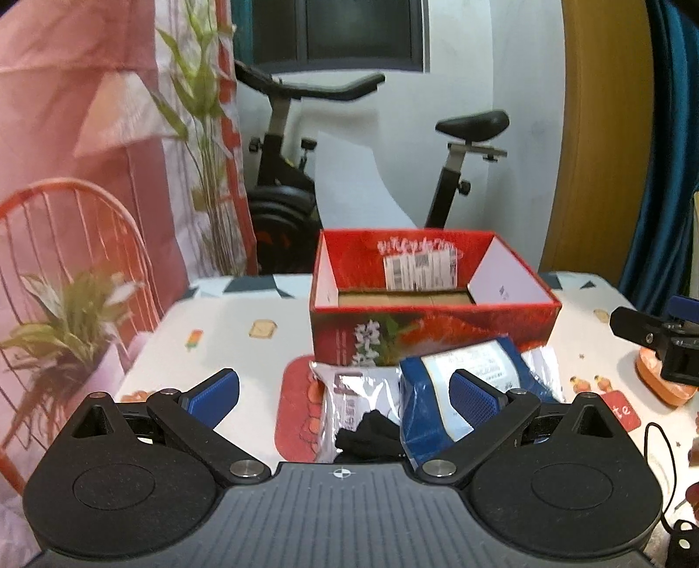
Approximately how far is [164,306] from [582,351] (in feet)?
2.443

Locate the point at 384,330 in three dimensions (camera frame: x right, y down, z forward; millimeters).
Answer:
(44, 38, 351)

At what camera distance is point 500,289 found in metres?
0.473

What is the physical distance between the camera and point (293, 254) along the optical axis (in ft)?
3.663

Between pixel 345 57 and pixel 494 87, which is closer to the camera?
pixel 494 87

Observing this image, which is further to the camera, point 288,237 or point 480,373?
point 288,237

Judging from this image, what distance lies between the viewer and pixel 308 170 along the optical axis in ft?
3.318

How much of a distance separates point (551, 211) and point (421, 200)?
60.1 cm

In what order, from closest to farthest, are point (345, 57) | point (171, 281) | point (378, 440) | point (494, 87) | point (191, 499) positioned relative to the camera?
point (191, 499)
point (378, 440)
point (171, 281)
point (494, 87)
point (345, 57)

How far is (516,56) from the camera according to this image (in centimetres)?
77.6

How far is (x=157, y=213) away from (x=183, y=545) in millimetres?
586

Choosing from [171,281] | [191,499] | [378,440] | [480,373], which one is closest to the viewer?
[191,499]

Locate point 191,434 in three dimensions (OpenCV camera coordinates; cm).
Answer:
(-3.7, 3.4, 6.9)

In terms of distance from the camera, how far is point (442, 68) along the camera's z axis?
1002 millimetres

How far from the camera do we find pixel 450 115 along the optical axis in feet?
3.613

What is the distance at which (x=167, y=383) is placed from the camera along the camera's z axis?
1.336 feet

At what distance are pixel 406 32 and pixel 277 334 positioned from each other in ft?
4.430

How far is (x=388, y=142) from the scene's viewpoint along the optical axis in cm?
117.6

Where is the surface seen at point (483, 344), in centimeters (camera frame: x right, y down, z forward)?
(15.1, 5.4, 32.6)

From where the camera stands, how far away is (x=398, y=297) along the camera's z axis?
0.573 meters

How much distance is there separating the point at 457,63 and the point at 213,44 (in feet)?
2.996

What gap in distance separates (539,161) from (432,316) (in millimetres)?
790

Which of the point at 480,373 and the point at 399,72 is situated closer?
the point at 480,373
